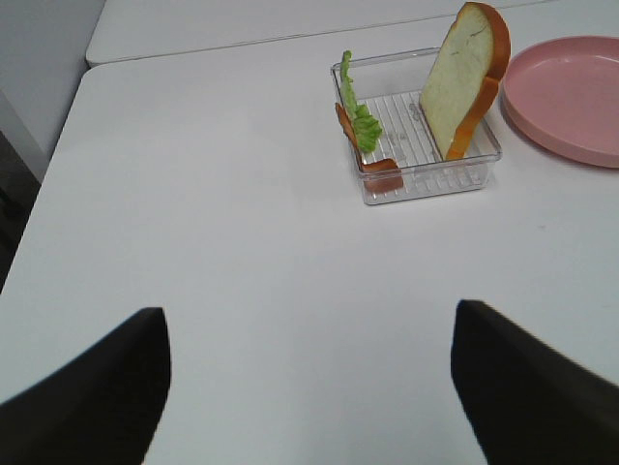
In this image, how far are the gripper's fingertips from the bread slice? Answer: 40.8 centimetres
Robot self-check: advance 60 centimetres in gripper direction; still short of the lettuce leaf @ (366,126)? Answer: nope
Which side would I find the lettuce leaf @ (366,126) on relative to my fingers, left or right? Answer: right
